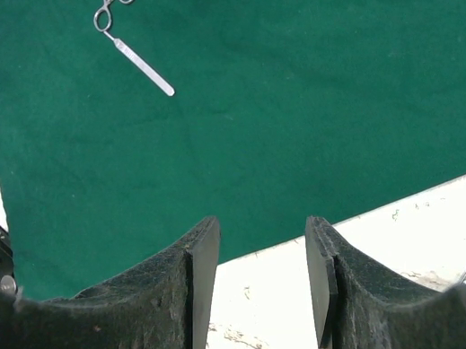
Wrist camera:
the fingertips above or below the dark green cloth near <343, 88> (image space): below
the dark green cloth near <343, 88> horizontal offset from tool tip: 0.063 m right
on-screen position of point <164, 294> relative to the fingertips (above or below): below
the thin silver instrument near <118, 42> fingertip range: 0.337 m
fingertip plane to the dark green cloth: 0.161 m
